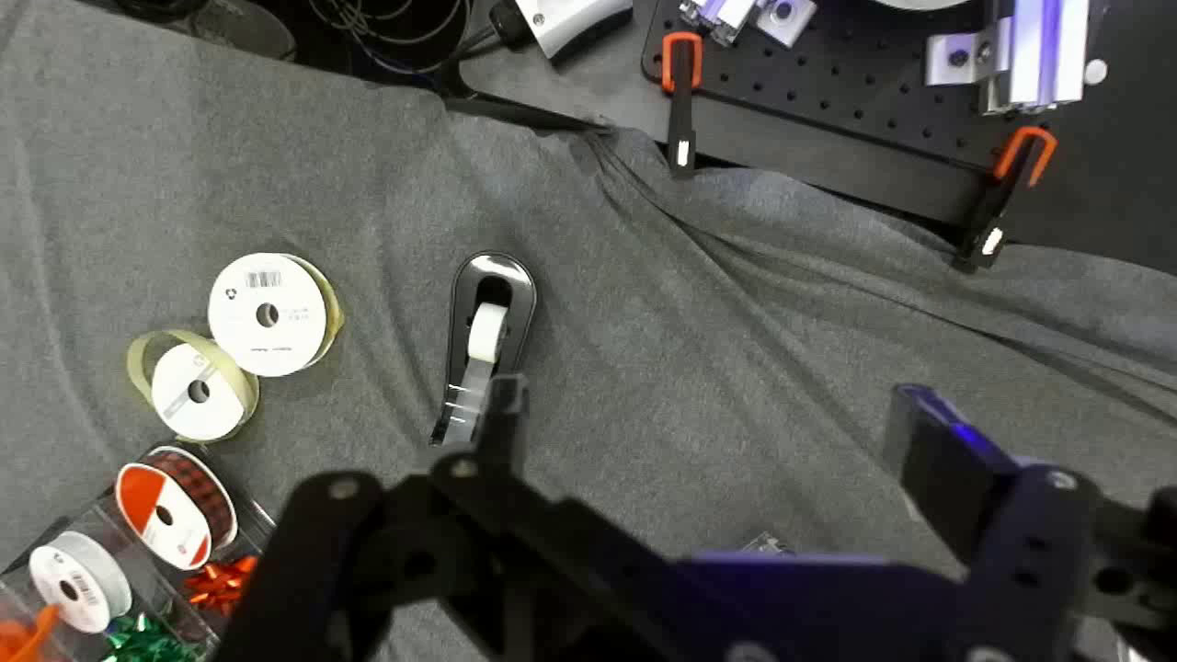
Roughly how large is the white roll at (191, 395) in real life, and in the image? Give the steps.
True size ≈ 8.2 cm
Opposite edges: (161, 359), (224, 435)
Size in the image = √((224 - 161)² + (435 - 359)²) = 99 px
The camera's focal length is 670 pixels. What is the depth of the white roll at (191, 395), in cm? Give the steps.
Distance = focal length × true size / size in the image = 670 × 8.2 / 99 = 55.5 cm
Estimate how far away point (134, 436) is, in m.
0.587
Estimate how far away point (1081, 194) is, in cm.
47.4
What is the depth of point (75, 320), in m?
0.580
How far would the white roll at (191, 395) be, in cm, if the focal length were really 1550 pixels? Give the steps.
Distance = focal length × true size / size in the image = 1550 × 8.2 / 99 = 128.4 cm
